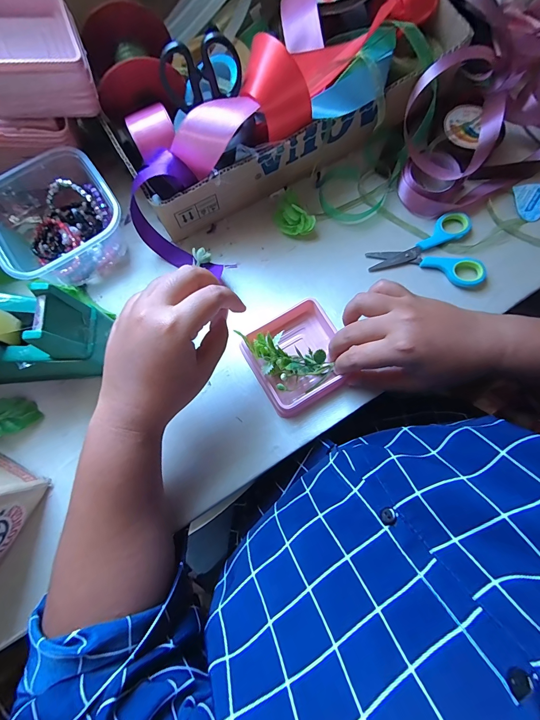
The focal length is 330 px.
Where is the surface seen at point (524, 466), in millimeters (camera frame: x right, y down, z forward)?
(158, 66, 203)

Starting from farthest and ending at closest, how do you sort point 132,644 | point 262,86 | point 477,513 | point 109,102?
point 109,102, point 262,86, point 132,644, point 477,513

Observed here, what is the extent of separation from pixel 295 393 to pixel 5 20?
1.403ft

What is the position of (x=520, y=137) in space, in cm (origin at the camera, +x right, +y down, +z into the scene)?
(28.3, -25.2, 37.1)

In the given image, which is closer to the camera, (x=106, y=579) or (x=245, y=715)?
(x=245, y=715)

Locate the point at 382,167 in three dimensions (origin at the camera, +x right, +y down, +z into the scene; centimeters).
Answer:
(12.6, -21.6, 36.8)

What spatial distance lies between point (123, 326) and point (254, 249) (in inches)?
7.14

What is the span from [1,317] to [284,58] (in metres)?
0.319

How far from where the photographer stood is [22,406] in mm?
325

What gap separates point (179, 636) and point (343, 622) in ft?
0.477

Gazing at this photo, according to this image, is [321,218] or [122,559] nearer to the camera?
[122,559]

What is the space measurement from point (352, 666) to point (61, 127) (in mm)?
489

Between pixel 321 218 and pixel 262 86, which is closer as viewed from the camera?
pixel 262 86

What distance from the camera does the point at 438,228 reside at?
1.154 ft

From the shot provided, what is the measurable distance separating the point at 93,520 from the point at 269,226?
0.319 metres

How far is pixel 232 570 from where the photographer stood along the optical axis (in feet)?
0.855

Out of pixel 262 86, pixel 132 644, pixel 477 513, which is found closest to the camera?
pixel 477 513

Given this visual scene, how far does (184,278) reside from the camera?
235mm

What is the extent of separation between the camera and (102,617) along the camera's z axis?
0.232 metres

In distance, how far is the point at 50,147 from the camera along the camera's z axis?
32.1cm

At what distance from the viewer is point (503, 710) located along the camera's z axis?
137 mm

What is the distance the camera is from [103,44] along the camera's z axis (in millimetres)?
334

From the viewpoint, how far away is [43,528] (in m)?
0.310
